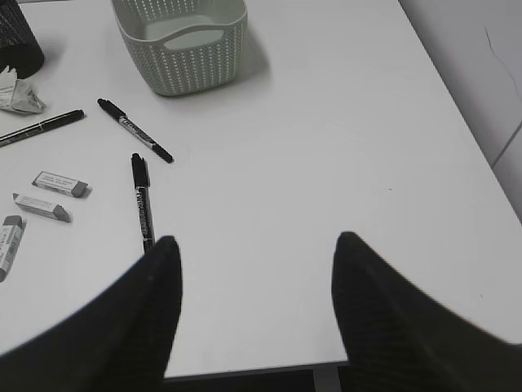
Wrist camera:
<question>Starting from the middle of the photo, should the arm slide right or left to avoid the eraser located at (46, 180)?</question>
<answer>right</answer>
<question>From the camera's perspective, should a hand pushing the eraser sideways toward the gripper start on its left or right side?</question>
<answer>left</answer>
